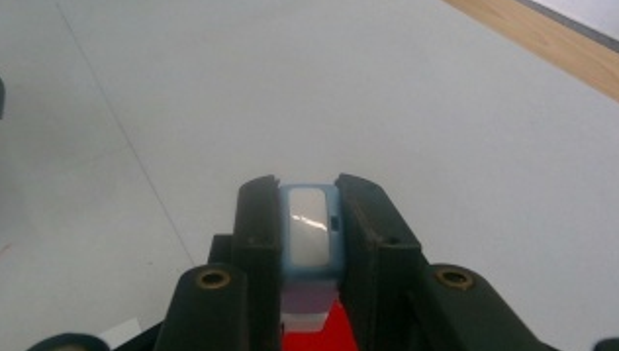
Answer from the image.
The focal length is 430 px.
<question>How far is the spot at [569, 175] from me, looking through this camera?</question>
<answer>0.262 meters, roughly.</answer>
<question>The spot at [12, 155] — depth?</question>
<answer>The depth is 0.237 meters.</answer>
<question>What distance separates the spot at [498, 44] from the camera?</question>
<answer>I'd say 0.350 meters.</answer>
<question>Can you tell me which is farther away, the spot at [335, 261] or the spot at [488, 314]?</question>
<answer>Probably the spot at [335, 261].</answer>
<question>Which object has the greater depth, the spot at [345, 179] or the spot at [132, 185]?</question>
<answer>The spot at [132, 185] is the farther one.</answer>
